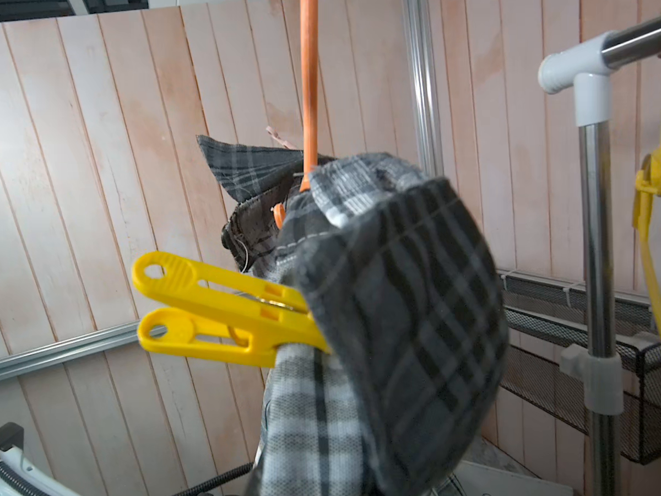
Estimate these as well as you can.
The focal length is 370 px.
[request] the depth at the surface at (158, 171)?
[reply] about 65.5 cm
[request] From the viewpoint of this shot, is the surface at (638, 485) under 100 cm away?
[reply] yes
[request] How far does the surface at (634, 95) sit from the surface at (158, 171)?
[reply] about 71.1 cm
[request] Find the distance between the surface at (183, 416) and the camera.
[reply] about 70.1 cm
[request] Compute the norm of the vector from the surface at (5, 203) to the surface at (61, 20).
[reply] about 29.0 cm
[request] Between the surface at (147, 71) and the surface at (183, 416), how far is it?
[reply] about 60.6 cm
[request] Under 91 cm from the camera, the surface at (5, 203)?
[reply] yes
